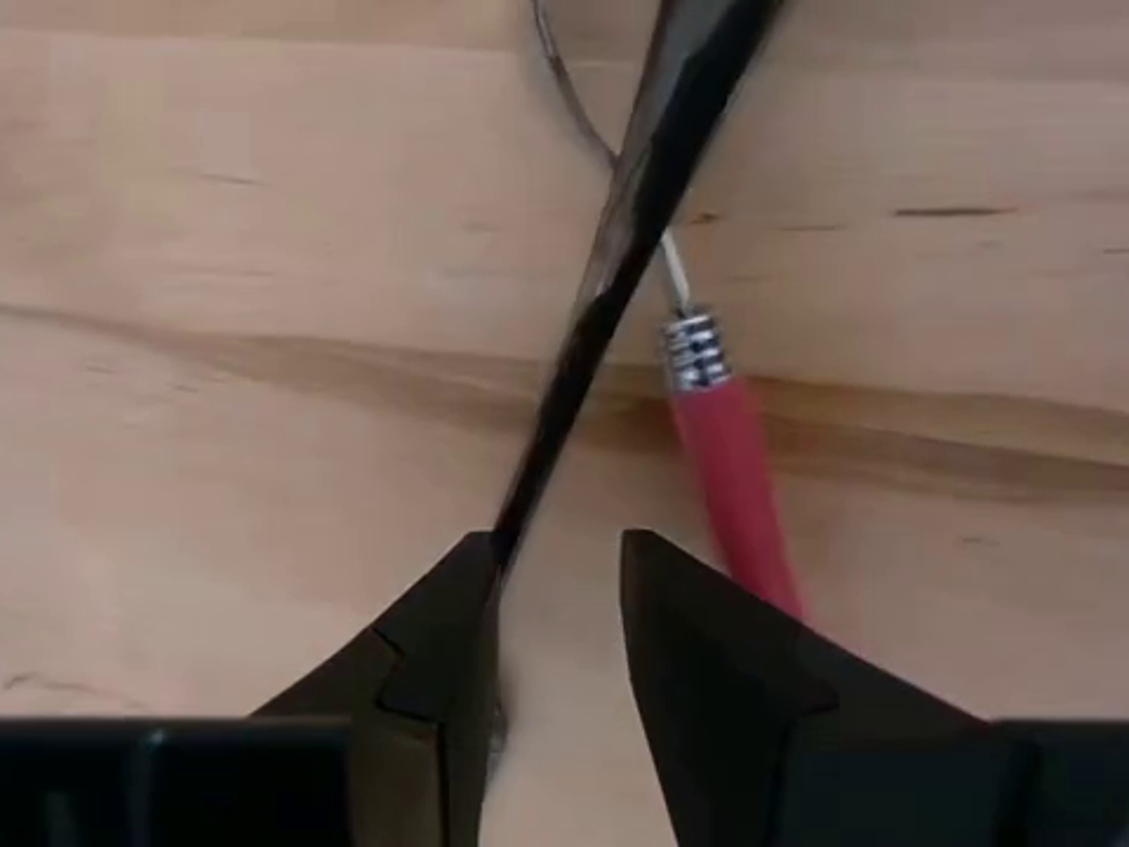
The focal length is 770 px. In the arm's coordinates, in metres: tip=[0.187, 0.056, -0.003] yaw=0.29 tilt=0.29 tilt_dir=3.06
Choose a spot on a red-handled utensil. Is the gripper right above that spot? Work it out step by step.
Red-handled utensil: at (732, 481)
Where the gripper would land: (581, 532)
Offset right in the picture: about 0.021 m
Offset up in the picture: about 0.011 m
Picture right, in the arm's axes = (cos(yaw), sin(yaw)) = (cos(0.29), sin(0.29)) = (0.958, 0.286)
Picture up, in the arm's axes = (-sin(yaw), cos(yaw)) = (-0.286, 0.958)
Move = offset right * picture right + offset up * picture up = 0.021 * (0.958, 0.286) + 0.011 * (-0.286, 0.958) = (0.017, 0.017) m
New position = tip + move = (0.187, 0.056) + (0.017, 0.017) = (0.204, 0.073) m
Distance to move = sqrt(0.017^2 + 0.017^2) = 0.024 m
Lined up (within 0.02 m)? 0.024 >= 0.02, so no
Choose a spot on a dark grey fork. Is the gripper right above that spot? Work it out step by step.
Dark grey fork: at (631, 191)
Where the gripper would land: (581, 532)
Offset right in the picture: about 0.004 m
Offset up in the picture: about 0.050 m
Picture right, in the arm's axes = (cos(yaw), sin(yaw)) = (cos(0.29), sin(0.29)) = (0.958, 0.286)
Picture up, in the arm's axes = (-sin(yaw), cos(yaw)) = (-0.286, 0.958)
Move = offset right * picture right + offset up * picture up = 0.004 * (0.958, 0.286) + 0.050 * (-0.286, 0.958) = (-0.010, 0.049) m
New position = tip + move = (0.187, 0.056) + (-0.010, 0.049) = (0.177, 0.105) m
Distance to move = sqrt((-0.010)^2 + 0.049^2) = 0.050 m
Lined up (within 0.02 m)? 0.050 >= 0.02, so no
